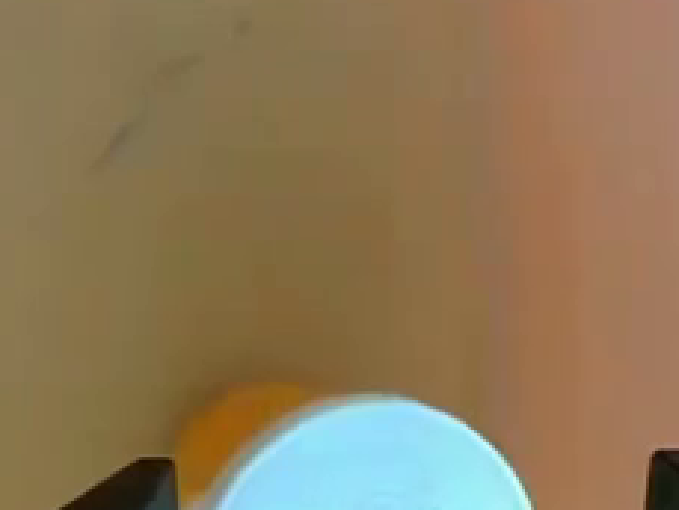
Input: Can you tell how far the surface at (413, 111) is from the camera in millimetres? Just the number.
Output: 191
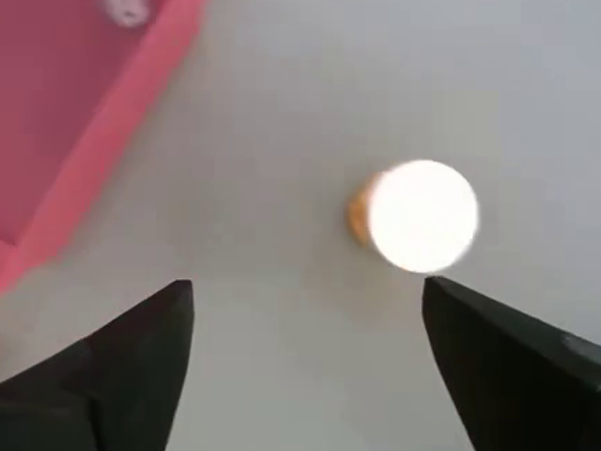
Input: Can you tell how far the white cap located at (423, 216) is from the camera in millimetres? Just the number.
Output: 189
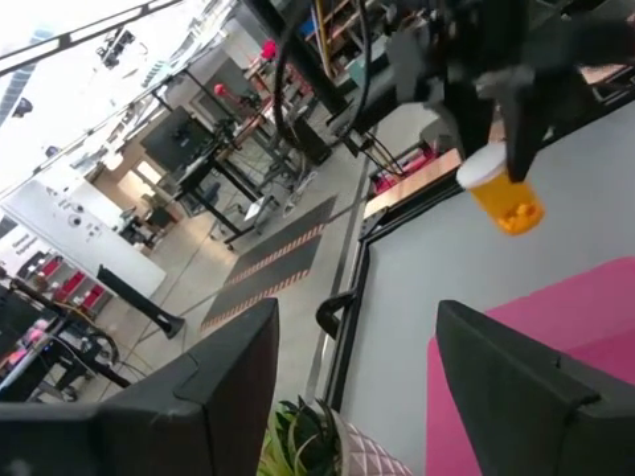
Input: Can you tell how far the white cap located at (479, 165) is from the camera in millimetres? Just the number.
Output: 342
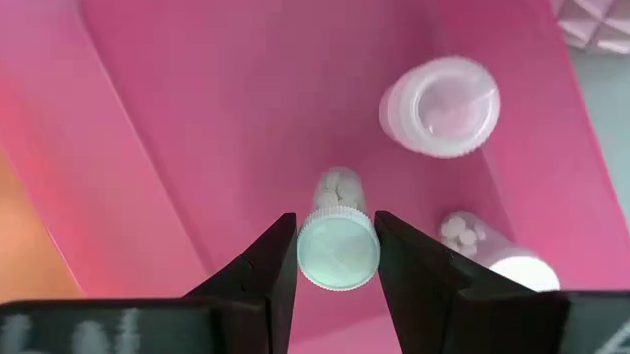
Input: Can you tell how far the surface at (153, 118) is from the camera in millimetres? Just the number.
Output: 184
